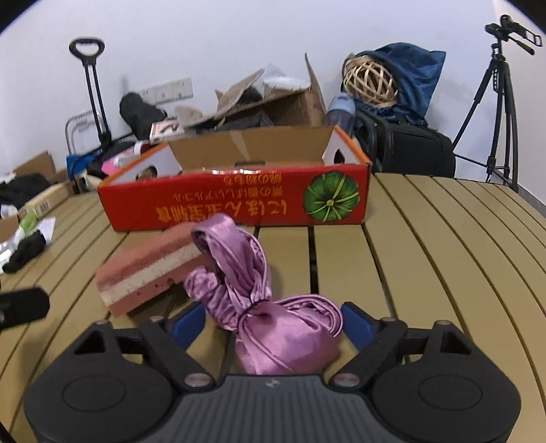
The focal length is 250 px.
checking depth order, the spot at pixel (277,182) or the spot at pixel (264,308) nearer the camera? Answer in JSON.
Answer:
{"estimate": "spot at pixel (264,308)"}
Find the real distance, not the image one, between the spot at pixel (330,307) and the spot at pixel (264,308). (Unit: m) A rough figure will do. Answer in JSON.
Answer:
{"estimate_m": 0.04}
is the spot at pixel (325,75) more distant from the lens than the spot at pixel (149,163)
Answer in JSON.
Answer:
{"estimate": true}
